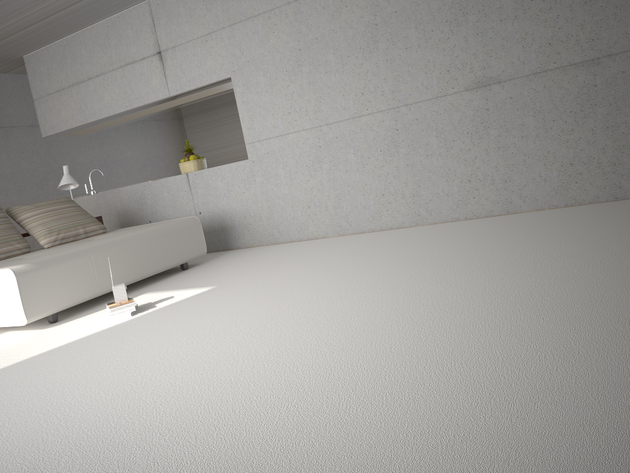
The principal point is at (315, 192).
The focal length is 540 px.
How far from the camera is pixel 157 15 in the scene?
652cm

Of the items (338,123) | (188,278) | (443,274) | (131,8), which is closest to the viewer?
(443,274)

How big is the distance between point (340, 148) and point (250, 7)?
184 centimetres

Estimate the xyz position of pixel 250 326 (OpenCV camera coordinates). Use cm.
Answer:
(-36, 75, 307)

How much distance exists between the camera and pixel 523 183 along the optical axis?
487 centimetres

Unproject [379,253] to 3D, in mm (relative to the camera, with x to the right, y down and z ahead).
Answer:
(525, 489, 4399)

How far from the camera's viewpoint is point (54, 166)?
893 cm

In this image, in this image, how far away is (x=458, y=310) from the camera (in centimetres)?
259

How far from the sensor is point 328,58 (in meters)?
5.57

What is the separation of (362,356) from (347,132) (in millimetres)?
3580

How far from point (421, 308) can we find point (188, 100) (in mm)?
5246

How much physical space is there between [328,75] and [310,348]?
12.0 feet

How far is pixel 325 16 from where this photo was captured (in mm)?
5521

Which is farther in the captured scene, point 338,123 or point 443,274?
point 338,123

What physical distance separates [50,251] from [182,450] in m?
3.88

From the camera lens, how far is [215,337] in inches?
118

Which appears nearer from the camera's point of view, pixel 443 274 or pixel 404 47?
pixel 443 274

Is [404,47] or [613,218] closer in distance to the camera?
[613,218]

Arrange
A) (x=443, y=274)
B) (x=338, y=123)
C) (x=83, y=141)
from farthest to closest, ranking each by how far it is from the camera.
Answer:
1. (x=83, y=141)
2. (x=338, y=123)
3. (x=443, y=274)

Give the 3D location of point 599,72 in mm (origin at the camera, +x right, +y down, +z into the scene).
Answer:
(2337, -984, 4467)

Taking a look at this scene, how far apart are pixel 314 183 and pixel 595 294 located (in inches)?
146

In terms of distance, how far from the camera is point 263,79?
5.97 m

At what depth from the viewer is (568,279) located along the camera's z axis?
272cm
